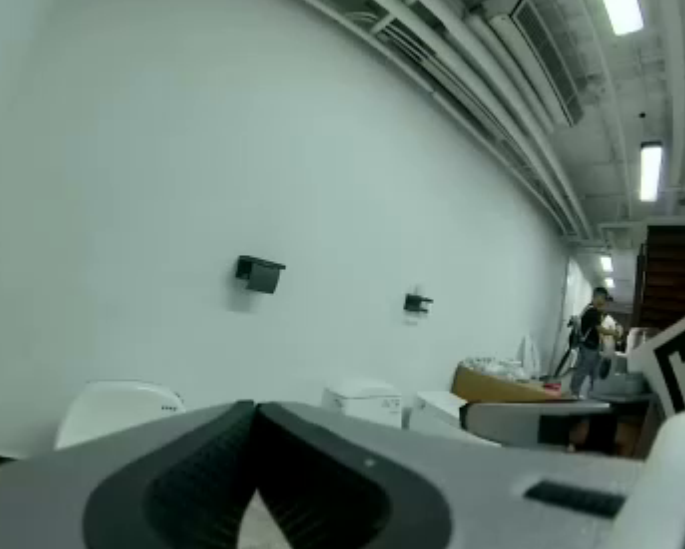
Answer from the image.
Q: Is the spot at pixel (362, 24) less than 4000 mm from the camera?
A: yep
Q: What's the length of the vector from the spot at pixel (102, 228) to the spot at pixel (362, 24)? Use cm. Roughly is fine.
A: 181 cm
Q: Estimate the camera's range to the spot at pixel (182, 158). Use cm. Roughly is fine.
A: 100 cm
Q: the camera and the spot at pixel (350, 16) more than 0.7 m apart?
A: yep
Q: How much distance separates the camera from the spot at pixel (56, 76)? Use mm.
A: 640 mm
